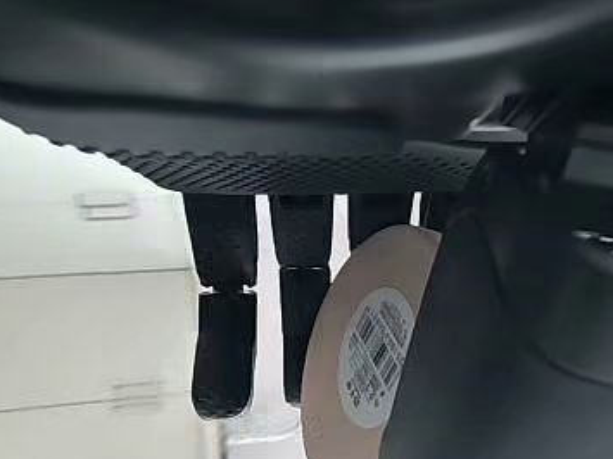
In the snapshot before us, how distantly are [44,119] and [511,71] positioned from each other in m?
0.053

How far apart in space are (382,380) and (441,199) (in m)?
0.044

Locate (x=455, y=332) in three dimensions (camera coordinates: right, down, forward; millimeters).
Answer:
(21, 14, 70)

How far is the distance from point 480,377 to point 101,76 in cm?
5.8

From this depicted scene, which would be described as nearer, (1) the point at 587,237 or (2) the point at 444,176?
(1) the point at 587,237

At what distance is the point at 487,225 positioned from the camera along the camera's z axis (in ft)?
0.223

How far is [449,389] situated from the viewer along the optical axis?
0.232ft

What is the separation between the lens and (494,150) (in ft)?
0.228

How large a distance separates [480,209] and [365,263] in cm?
6.1

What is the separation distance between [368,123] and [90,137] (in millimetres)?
35

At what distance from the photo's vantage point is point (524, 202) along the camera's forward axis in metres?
0.063

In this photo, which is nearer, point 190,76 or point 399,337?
point 190,76

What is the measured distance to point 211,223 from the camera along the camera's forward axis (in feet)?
0.487

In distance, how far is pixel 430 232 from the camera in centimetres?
11.2

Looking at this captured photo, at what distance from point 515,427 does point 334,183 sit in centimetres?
6.1

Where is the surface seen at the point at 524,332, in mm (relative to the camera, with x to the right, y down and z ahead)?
(27, 13, 62)

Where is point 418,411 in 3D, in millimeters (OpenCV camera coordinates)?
(17, 28, 76)

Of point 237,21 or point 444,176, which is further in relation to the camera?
point 444,176

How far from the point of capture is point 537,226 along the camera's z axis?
61mm

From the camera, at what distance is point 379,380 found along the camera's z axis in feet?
0.388

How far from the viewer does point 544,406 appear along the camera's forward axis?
2.47 inches
